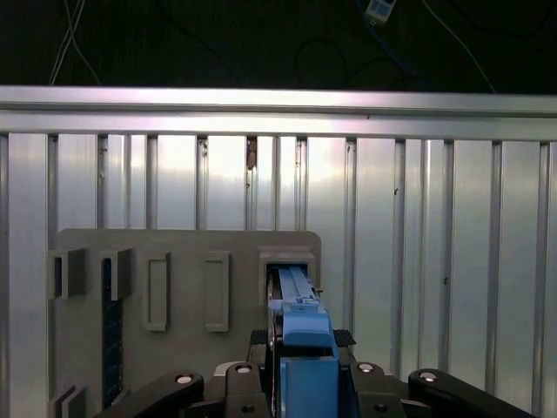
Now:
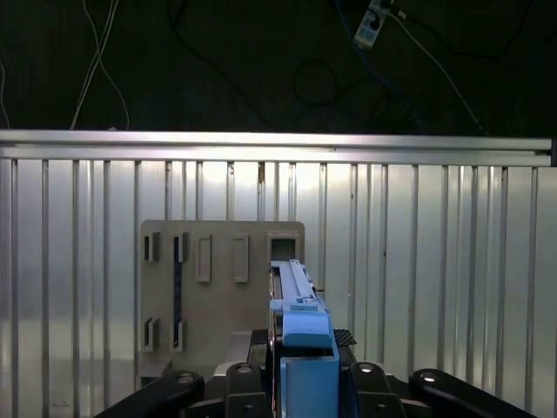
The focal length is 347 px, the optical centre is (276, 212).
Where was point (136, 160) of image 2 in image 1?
[50, 133]
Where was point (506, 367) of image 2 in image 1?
out of view
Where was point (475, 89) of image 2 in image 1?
[504, 71]
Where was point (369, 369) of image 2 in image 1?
on the gripper
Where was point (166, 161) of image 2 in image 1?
[99, 135]
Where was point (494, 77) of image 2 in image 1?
[527, 57]
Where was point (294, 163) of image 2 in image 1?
[304, 137]
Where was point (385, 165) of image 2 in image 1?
[450, 141]
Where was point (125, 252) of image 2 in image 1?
[34, 282]
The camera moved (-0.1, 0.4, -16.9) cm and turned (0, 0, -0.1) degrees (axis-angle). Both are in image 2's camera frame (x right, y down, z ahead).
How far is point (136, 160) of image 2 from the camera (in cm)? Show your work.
Same point in image 1: (50, 133)
Lens distortion: small
With the camera's turn undone = (50, 133) rotated by (0, 0, 0.1) degrees = (50, 133)
Parallax in x = 50 − 136 = -86 px
Pixels from centre = 50 − 276 = -226 px
Depth = (focal length × move right − pixels from centre × move ahead) ÷ parallax = (347 × (-0.1) − (-226) × (-16.9)) ÷ (-86) = (-34.7 − 3819.4) ÷ (-86) = -3854.1 ÷ (-86) = 44.8 cm
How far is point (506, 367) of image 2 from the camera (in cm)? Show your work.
Same point in image 1: out of view, so can't triangulate
Depth ≈ 44.9 cm
